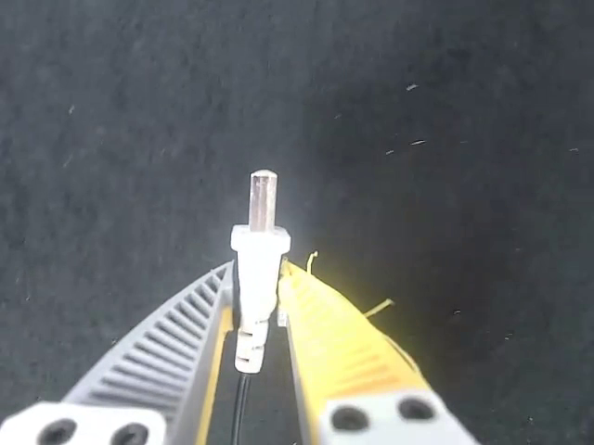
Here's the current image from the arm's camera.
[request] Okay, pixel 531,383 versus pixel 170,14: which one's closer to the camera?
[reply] Pixel 170,14.
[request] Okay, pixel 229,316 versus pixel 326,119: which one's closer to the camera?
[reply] Pixel 229,316.
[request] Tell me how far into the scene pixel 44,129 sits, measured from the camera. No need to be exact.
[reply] Approx. 17 cm.
